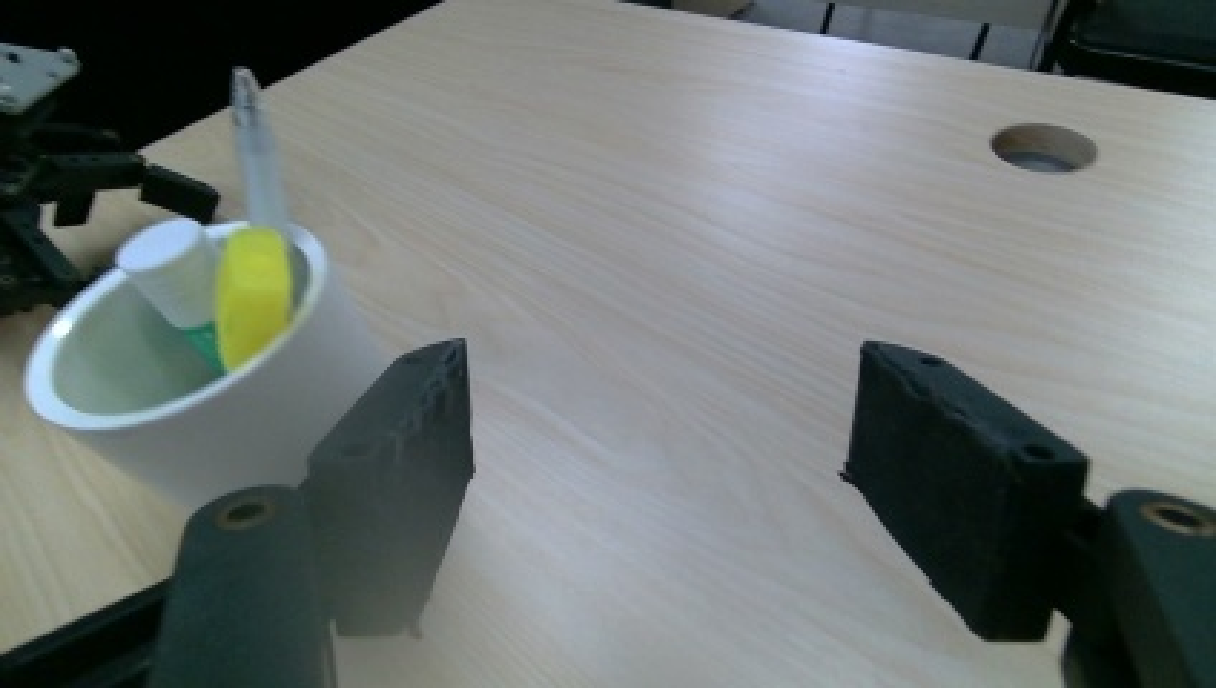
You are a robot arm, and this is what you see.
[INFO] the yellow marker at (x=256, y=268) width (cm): 2.1
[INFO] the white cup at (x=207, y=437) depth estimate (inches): 6.4
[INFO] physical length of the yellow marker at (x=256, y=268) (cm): 3.4
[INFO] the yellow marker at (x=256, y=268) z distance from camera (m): 0.162
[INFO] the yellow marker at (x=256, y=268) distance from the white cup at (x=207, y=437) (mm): 47
